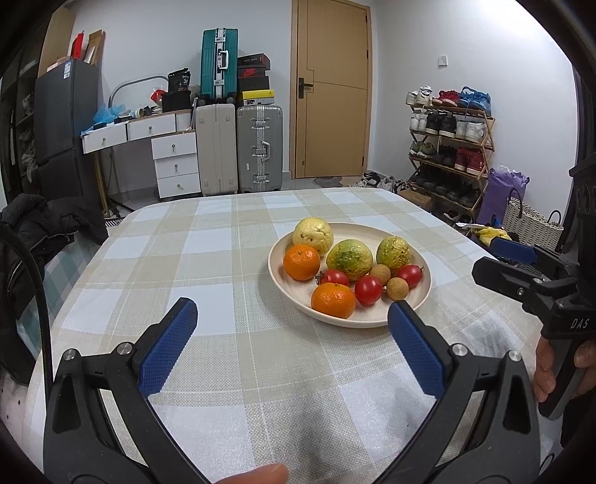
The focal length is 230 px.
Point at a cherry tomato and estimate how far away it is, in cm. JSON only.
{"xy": [334, 276], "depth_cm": 22.8}
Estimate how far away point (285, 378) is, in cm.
15.6
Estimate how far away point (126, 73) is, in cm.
127.7
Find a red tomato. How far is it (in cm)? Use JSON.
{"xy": [369, 288], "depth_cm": 21.7}
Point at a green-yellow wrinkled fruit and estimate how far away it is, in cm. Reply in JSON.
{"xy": [350, 256], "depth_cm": 23.9}
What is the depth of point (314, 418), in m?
0.124
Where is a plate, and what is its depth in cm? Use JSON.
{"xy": [294, 288], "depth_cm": 24.9}
